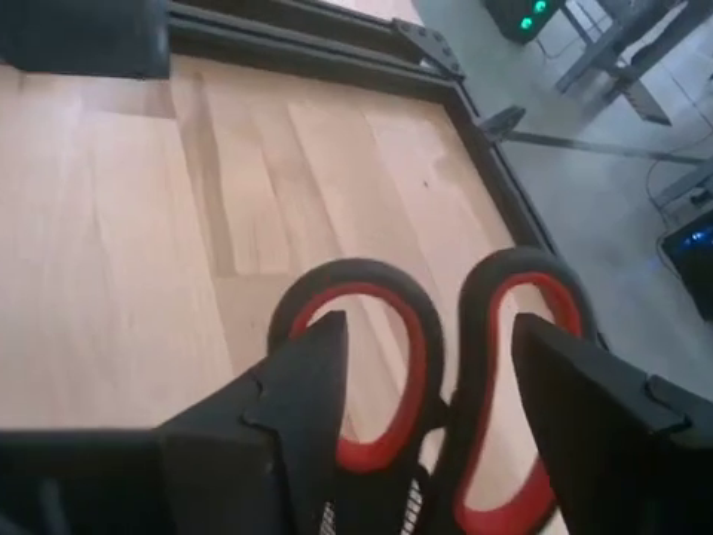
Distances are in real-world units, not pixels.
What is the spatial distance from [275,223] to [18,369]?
139 mm

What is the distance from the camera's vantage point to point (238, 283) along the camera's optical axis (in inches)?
9.85

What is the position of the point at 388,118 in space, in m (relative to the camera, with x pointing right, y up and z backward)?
(0.026, 0.120, -0.387)

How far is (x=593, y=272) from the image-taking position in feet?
6.568

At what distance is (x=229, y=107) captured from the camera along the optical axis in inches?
12.18

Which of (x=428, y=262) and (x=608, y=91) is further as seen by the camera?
(x=608, y=91)

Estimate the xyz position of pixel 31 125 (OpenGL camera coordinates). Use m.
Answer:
(-0.158, 0.069, -0.242)

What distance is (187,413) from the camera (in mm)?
65

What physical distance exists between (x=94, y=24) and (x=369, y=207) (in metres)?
0.232

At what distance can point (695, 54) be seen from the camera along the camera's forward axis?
13.946 ft

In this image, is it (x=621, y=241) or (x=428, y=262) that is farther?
(x=621, y=241)

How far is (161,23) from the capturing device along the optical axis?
0.105 metres

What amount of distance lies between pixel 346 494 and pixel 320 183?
0.236 metres

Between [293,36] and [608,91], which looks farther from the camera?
[608,91]

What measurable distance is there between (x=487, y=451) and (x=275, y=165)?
0.211 meters

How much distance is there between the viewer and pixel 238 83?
1.063ft

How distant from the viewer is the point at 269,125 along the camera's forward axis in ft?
1.042

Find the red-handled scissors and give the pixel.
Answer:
[419, 364]
